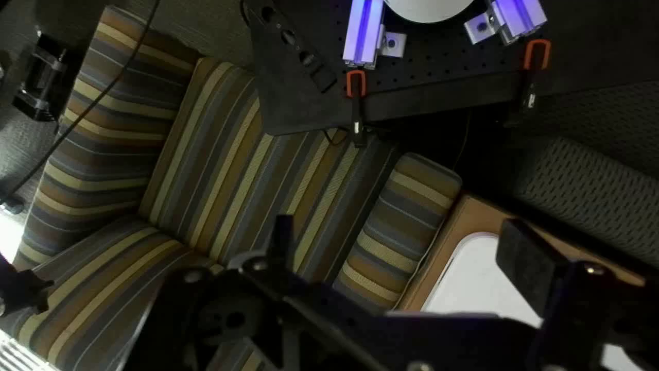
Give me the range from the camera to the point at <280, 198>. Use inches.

About 38.9 inches

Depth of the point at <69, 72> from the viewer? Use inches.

About 59.6 inches

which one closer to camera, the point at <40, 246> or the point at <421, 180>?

The point at <421, 180>

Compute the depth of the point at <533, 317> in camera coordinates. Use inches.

About 24.4 inches

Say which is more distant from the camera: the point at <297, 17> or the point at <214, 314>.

The point at <297, 17>

